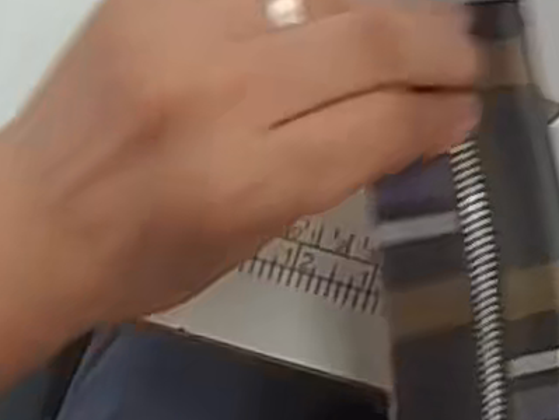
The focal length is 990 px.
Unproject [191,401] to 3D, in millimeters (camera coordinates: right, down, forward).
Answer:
(-43, 93, 483)

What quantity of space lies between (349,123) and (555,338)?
0.326 ft

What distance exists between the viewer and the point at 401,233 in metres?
0.264

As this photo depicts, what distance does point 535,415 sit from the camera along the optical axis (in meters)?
0.283

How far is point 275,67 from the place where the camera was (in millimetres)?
231

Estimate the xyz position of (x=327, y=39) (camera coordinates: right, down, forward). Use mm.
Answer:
(11, -39, 236)

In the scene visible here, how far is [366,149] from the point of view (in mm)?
231

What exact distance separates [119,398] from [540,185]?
0.911 feet

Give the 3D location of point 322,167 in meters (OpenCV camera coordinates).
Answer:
(0.010, -0.009, 0.228)

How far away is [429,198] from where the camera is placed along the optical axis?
26.9 centimetres

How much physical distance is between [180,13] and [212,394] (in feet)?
0.910

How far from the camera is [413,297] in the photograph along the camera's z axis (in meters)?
0.265

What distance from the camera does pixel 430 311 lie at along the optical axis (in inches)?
10.53

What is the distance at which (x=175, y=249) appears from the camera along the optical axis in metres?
0.242

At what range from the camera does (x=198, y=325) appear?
315 millimetres

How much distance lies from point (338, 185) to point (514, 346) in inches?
3.35
